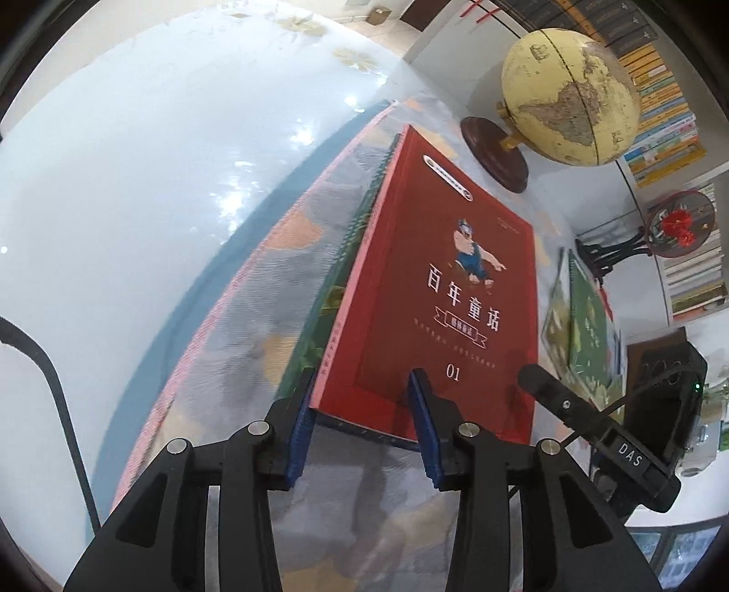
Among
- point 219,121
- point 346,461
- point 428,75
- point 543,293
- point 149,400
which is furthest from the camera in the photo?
point 428,75

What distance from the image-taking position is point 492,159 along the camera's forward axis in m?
0.308

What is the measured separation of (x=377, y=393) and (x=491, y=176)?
1.060 feet

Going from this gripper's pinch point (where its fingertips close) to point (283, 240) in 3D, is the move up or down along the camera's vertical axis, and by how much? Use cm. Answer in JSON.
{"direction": "up", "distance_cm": 7.2}

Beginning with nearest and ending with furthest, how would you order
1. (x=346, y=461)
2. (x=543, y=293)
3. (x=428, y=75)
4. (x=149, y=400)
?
(x=149, y=400), (x=346, y=461), (x=543, y=293), (x=428, y=75)

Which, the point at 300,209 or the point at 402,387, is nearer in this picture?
the point at 402,387

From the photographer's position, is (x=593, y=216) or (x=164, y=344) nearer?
(x=164, y=344)

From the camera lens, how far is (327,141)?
0.200 meters

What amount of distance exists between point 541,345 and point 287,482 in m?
0.293

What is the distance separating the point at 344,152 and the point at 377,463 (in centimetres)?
22.2

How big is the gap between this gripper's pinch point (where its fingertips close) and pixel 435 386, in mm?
42

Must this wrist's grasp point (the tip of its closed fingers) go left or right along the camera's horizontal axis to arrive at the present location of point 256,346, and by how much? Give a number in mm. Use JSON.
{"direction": "left", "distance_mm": 54}

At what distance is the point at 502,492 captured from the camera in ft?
0.152

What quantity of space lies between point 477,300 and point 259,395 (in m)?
0.146

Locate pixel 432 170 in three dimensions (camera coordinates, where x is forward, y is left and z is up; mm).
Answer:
(195, -55, 103)

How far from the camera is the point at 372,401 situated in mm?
121

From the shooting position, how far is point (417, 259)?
0.160 metres

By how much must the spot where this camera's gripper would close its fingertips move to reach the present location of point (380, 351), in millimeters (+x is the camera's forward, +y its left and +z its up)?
(1, -9, 12)

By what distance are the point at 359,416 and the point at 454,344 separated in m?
0.074

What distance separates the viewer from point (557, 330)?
0.280 m

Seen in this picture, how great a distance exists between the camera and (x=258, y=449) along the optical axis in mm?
67

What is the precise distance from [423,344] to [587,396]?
1.109ft

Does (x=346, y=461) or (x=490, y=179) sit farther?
(x=490, y=179)

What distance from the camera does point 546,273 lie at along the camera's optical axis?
1.004 ft

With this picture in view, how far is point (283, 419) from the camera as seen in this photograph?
0.083 metres

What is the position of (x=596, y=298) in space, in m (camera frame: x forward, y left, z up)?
(0.380, -0.428, 0.009)

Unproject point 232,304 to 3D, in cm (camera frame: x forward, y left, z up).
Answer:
(13.5, 6.7, 0.0)
